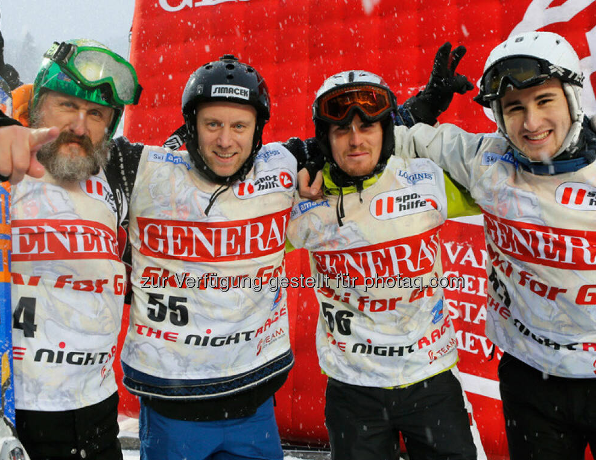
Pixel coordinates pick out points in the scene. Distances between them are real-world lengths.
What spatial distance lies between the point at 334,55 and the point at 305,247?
2796 millimetres

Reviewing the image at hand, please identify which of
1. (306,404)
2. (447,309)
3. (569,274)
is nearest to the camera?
(569,274)

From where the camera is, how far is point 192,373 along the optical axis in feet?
7.92

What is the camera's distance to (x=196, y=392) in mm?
2412

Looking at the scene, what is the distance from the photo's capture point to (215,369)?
7.94 ft

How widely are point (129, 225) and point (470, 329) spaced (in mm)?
3073

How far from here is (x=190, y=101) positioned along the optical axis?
8.15 feet

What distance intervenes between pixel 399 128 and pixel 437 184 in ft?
1.33

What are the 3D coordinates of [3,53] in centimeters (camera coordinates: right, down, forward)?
(-154, -93, 276)

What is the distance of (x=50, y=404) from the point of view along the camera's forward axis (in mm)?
2109

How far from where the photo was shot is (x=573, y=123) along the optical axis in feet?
7.32

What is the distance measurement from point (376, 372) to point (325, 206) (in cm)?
84

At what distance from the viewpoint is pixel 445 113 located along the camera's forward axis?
4.44 m

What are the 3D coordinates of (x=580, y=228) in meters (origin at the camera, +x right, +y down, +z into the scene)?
(1.22, -0.01, 2.20)

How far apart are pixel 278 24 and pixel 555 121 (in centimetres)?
349

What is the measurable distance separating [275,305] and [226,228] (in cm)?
47

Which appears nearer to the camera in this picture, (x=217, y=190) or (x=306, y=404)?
(x=217, y=190)

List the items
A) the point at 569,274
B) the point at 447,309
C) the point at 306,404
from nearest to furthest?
the point at 569,274 < the point at 447,309 < the point at 306,404

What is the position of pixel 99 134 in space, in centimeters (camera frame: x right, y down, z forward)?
(-90, -43, 235)

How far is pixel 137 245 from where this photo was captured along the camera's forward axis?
2491 mm

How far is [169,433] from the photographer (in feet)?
8.12

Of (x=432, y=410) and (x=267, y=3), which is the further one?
(x=267, y=3)

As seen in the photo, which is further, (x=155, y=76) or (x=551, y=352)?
(x=155, y=76)
